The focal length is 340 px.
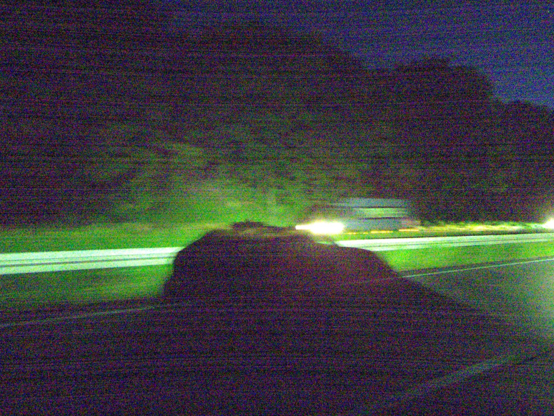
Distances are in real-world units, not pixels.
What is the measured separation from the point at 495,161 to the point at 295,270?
40.6 metres

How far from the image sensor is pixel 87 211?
23900mm

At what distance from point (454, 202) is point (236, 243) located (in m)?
43.5

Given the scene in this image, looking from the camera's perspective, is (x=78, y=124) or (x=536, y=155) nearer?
(x=78, y=124)

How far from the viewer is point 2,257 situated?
4984 mm

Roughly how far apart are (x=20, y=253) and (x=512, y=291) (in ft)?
27.9

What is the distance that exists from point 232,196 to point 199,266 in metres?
23.4

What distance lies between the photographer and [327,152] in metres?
27.0

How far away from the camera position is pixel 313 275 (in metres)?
7.60

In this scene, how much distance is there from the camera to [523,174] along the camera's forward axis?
49.0 meters

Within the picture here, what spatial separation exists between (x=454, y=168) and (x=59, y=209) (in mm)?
36940

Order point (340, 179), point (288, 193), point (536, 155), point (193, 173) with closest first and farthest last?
point (193, 173) → point (340, 179) → point (288, 193) → point (536, 155)

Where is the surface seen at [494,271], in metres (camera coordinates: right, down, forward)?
(5.63, 1.57, 8.90)

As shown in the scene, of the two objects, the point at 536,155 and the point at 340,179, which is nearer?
the point at 340,179

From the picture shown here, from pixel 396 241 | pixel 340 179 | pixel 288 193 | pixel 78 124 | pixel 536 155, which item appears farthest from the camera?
pixel 536 155

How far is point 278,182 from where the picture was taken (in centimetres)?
2809

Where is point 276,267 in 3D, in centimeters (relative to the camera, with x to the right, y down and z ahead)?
(-2, 129, 766)

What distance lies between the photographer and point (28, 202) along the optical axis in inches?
897

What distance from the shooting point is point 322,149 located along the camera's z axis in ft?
88.9

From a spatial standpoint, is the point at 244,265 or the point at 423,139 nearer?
the point at 244,265

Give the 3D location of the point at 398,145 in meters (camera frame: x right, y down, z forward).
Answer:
(11.06, -5.52, 31.44)

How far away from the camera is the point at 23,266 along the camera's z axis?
5101 mm

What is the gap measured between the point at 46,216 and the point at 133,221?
5.54 meters
